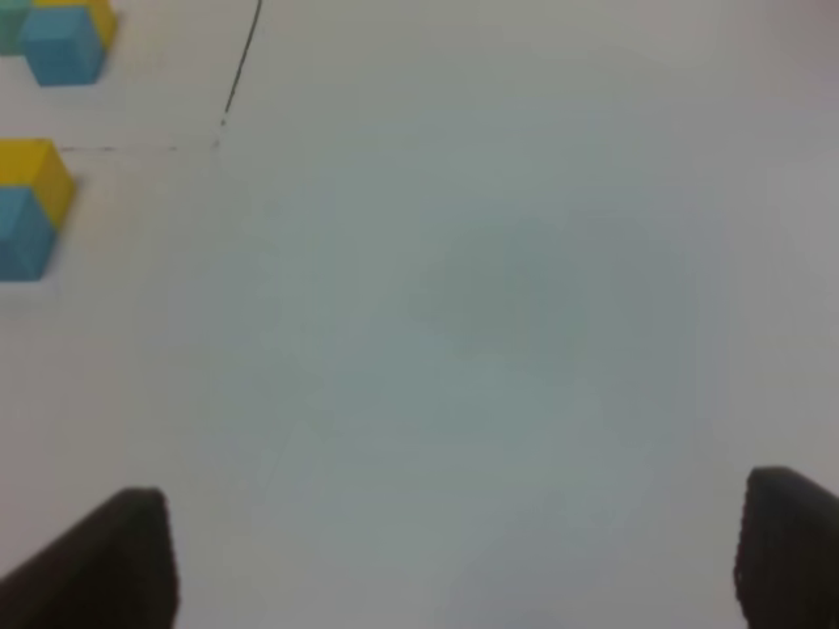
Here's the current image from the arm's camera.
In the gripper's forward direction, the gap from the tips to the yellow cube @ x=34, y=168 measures 0.29 m.
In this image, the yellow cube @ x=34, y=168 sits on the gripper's left.
